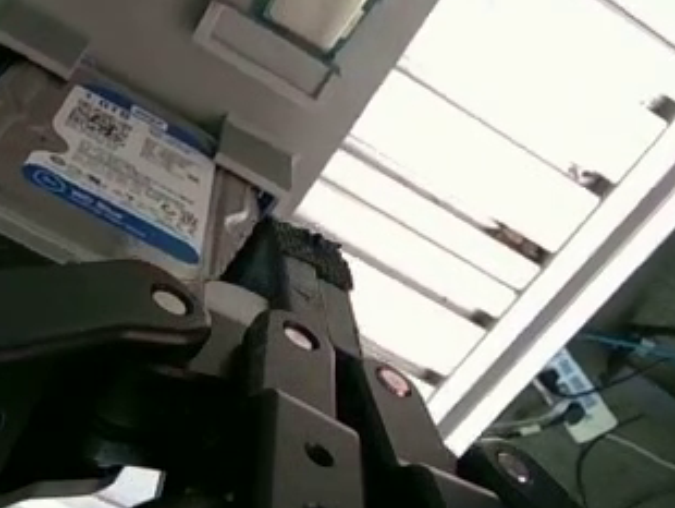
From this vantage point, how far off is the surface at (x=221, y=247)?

27.8 centimeters.

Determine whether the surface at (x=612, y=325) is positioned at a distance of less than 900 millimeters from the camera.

No.

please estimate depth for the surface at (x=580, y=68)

36.8 centimeters.

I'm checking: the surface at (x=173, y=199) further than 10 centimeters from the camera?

Yes.

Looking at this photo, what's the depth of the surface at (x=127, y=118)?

31.8 centimeters.

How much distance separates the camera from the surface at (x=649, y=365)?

141.5 centimeters.

